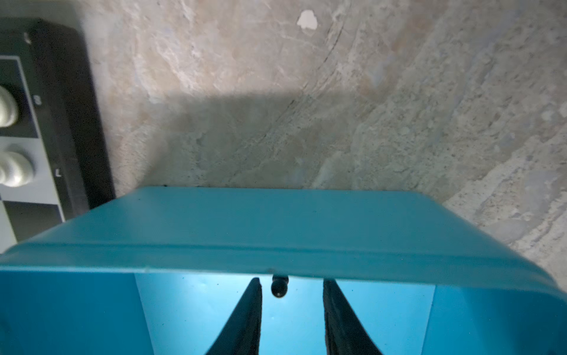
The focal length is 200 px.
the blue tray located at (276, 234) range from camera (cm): 6.5
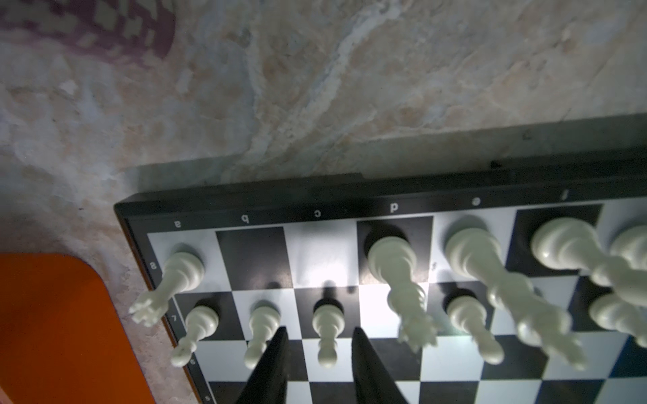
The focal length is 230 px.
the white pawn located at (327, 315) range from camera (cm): 10.9
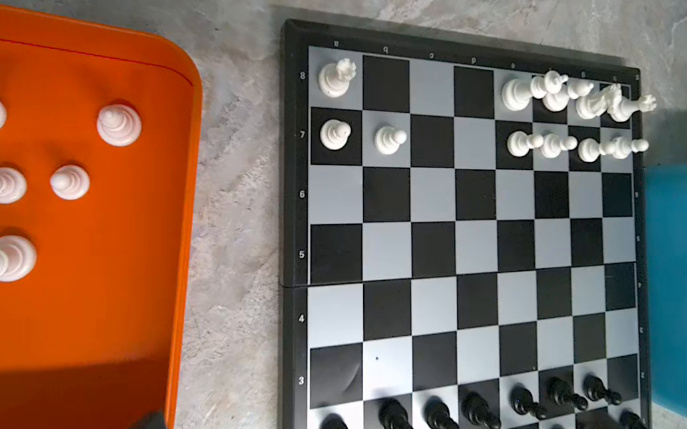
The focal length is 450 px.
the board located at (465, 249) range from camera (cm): 28.8
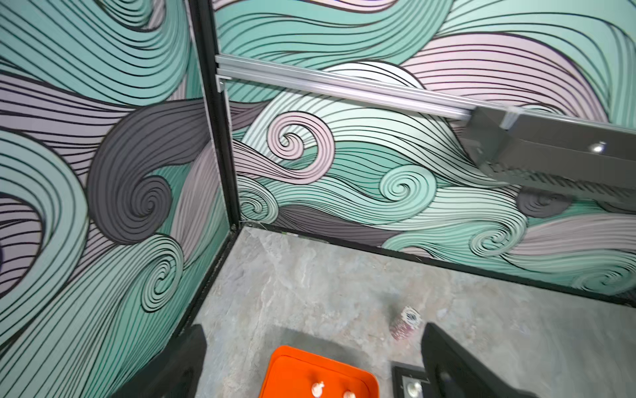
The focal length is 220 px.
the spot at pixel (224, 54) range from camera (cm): 41.9
